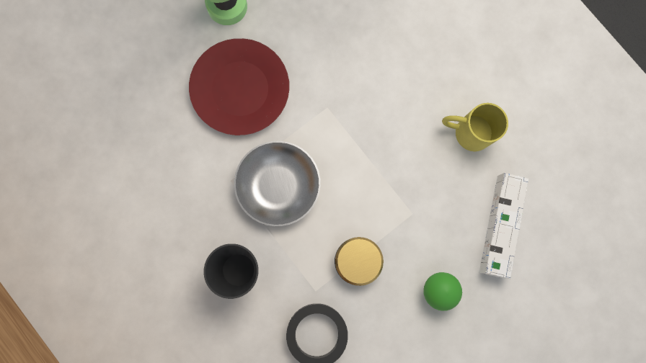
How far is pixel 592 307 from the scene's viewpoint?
1.064 m

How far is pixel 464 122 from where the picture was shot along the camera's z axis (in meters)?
1.030

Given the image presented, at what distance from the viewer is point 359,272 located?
102.3cm

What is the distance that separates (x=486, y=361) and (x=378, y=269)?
0.256m

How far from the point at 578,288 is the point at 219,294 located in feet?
2.116

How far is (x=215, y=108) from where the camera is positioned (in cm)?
108.3

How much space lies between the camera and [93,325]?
40.52 inches

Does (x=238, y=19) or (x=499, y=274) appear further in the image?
(x=238, y=19)

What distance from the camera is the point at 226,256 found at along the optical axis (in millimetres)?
1026

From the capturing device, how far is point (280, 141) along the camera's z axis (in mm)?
1056

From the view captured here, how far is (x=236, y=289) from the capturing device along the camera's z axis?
1008 mm

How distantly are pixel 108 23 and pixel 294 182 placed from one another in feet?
1.524

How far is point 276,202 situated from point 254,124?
0.148 m

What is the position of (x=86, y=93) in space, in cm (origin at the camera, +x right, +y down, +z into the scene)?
(-43.8, -16.2, 108.5)

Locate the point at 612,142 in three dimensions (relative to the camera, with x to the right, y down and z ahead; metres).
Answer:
(0.547, -0.074, 1.108)

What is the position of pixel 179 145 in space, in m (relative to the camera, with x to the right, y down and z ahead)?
(-0.265, -0.066, 1.078)

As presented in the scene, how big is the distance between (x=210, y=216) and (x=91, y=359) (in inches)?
12.59

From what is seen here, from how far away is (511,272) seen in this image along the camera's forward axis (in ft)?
3.375

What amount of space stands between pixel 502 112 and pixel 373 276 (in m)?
0.363
